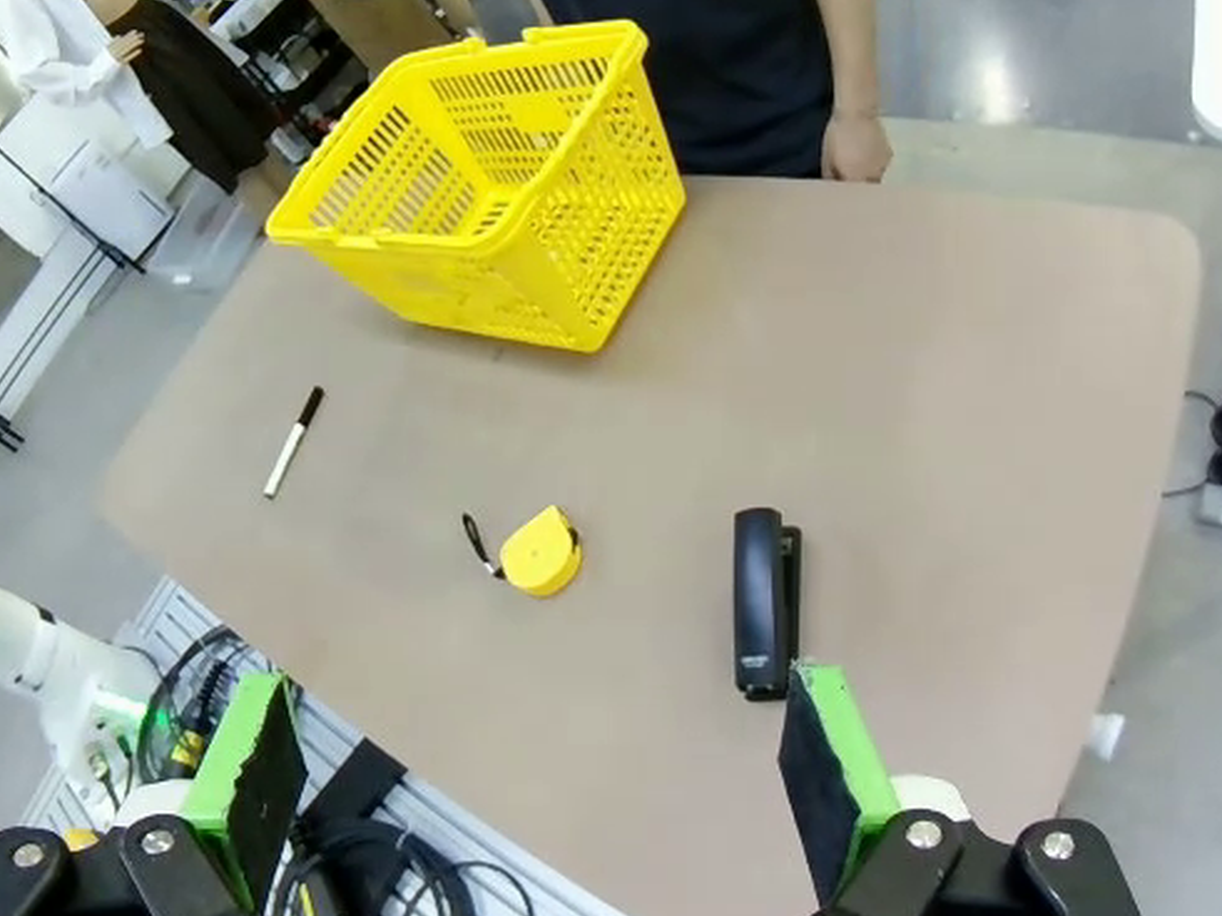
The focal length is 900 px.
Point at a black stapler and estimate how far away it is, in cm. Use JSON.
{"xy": [767, 548], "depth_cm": 53.8}
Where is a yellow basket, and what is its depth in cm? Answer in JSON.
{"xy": [441, 180], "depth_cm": 97.3}
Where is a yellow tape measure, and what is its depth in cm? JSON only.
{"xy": [541, 558], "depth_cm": 66.6}
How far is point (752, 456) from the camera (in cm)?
64.5
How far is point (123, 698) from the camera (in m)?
1.017
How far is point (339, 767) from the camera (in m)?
0.849
